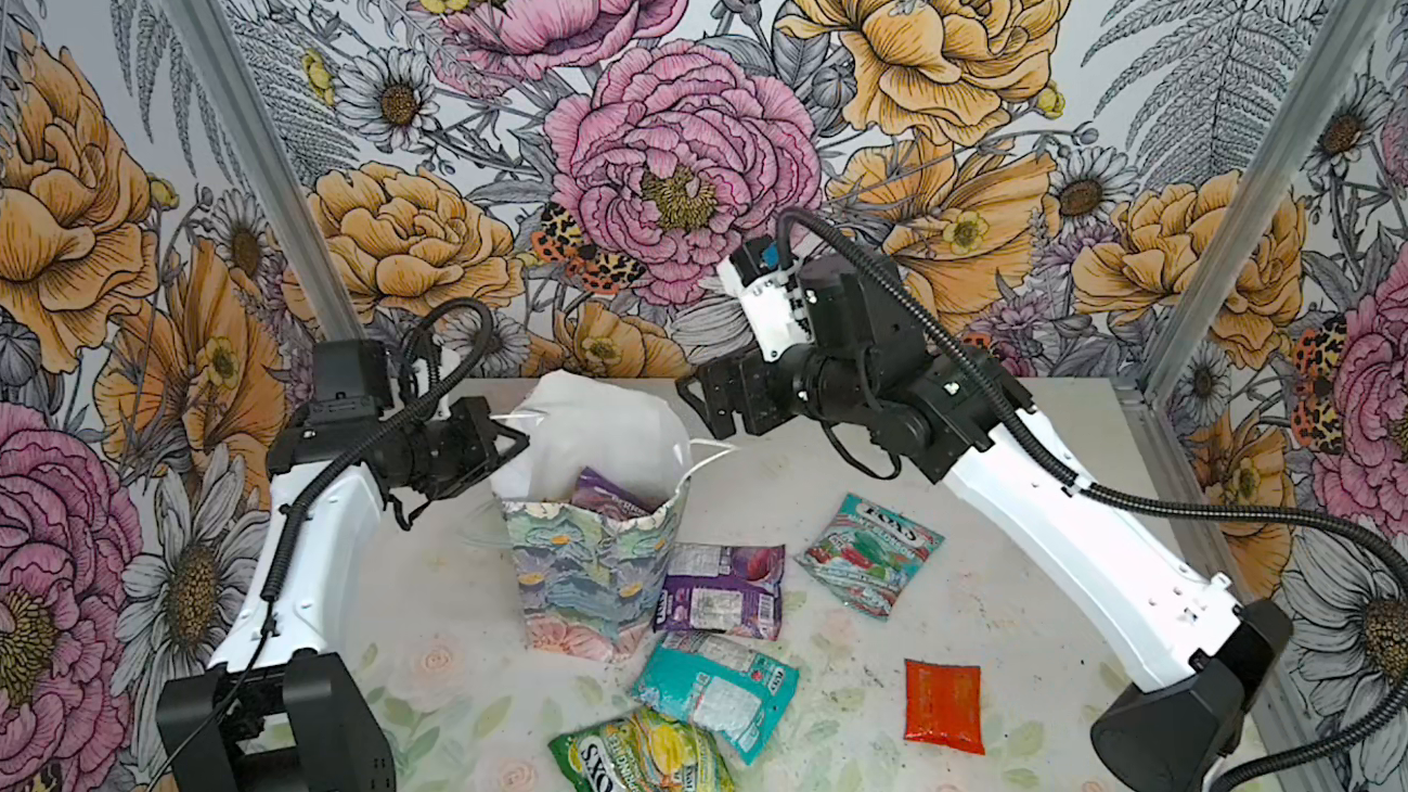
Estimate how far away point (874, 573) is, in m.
0.995
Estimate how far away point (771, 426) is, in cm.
66.8
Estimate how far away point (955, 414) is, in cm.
51.8
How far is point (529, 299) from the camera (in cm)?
116.1
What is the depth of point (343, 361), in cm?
66.5
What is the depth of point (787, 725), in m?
0.906
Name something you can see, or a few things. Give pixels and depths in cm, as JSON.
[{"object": "green Fox's candy packet", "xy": [648, 761], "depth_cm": 84.5}]
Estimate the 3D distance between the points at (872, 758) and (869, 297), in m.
0.553
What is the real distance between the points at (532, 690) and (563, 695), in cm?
3.7
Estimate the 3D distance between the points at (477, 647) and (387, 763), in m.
0.475
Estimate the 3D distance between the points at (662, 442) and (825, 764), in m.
0.390
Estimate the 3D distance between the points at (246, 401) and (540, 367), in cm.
41.4
